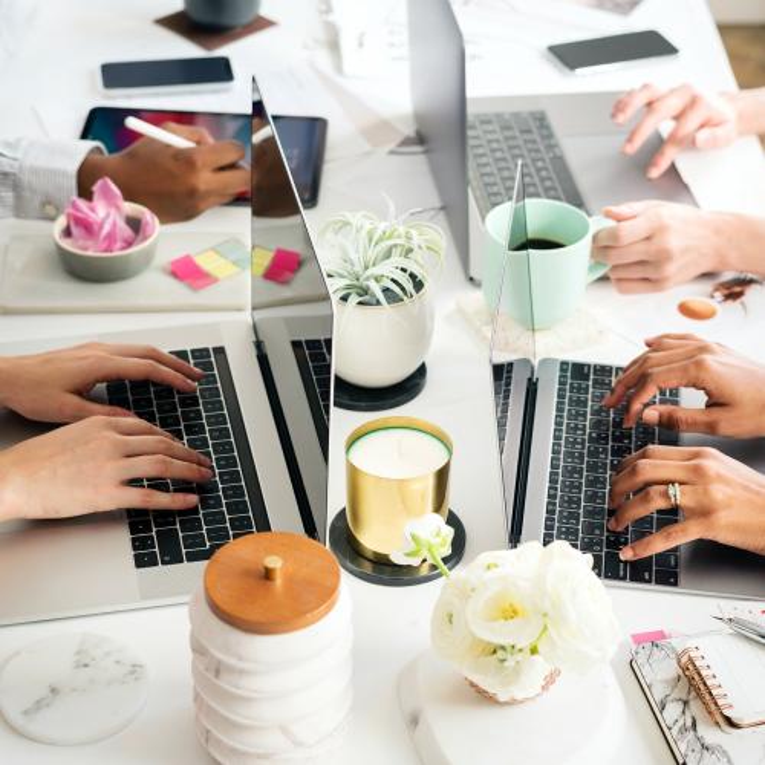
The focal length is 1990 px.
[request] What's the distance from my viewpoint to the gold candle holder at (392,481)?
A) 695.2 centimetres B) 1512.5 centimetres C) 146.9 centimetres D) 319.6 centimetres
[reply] C)
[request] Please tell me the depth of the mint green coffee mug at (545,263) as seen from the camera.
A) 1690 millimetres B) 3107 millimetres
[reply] A)
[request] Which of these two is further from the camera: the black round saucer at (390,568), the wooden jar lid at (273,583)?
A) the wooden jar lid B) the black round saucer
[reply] B)
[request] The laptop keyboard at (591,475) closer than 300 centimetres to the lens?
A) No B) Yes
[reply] B)
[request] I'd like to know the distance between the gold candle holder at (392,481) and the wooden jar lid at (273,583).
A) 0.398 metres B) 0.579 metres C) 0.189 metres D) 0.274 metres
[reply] C)
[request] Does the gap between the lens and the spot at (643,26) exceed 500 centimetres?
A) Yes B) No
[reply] B)
